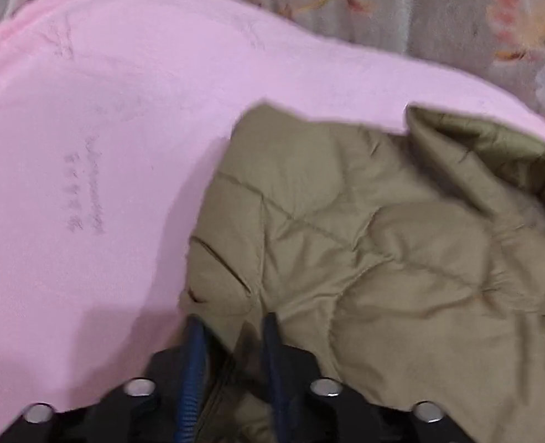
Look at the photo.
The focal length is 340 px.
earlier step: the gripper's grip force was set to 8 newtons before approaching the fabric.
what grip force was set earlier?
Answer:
8 newtons
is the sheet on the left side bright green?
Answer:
no, the sheet on the left is pink.
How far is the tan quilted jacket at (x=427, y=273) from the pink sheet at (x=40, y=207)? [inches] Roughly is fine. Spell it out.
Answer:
ten inches
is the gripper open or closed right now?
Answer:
it looks open, with a gap between its two dark fingers.
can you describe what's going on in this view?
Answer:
a puffy olive-khaki garment with stitched seams is lying on a pink sheet, with a patterned greyish fabric along the top edge. dark gripper parts with silver screws or bolts show at the bottom, right by the edge of the garment.
